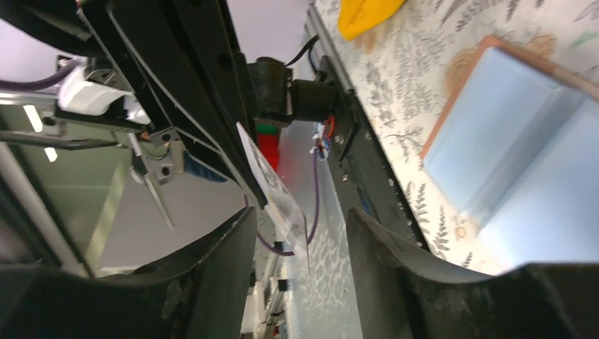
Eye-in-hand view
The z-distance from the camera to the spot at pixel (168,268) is 0.07 m.
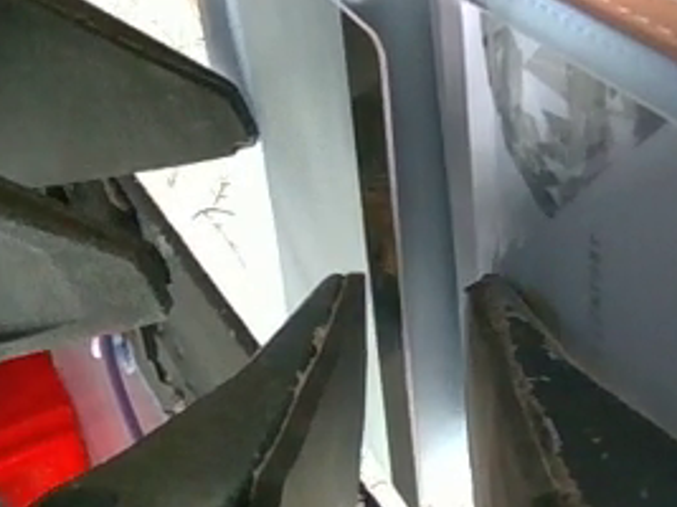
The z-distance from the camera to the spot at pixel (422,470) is 0.19 m.
